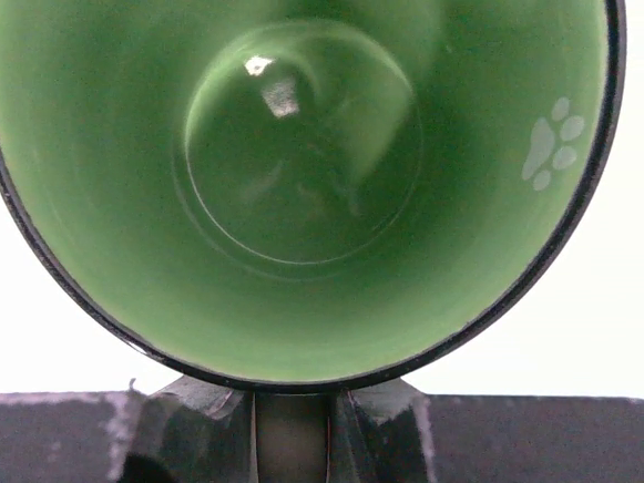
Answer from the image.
How much further along its pointing direction must the tool tip go to reach the level of the teal mug?
22 mm
Is the closest approach of the TCP's axis to the teal mug within 20 mm?
no
